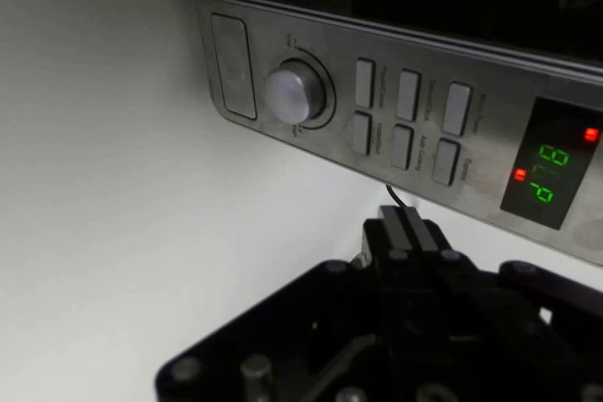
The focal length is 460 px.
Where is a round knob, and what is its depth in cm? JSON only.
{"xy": [293, 85], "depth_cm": 22.3}
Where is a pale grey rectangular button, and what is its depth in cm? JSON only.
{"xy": [229, 31], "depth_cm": 24.5}
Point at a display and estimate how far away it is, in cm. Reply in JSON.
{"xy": [567, 126], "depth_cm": 16.6}
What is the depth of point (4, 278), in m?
0.233
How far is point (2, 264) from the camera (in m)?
0.230
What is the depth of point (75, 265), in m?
0.266
